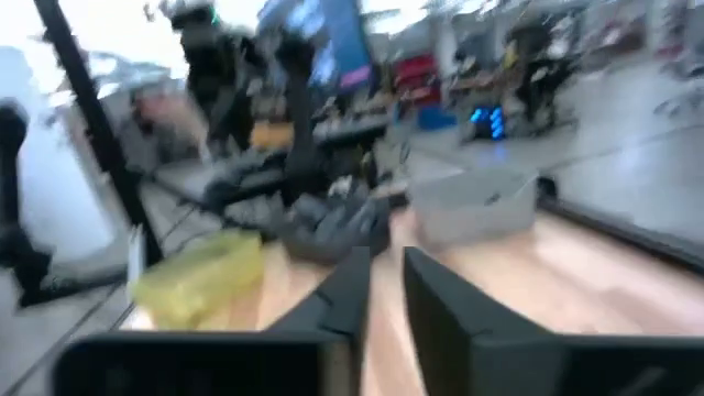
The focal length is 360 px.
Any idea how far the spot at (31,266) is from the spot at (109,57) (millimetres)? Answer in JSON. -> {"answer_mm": 4979}
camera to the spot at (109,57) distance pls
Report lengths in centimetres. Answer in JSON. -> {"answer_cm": 455.7}
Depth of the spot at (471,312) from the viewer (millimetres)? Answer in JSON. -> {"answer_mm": 66}
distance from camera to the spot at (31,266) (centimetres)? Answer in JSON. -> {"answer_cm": 71.4}
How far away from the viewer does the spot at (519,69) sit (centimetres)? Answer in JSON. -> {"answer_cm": 459.7}
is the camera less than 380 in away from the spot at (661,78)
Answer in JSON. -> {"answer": true}
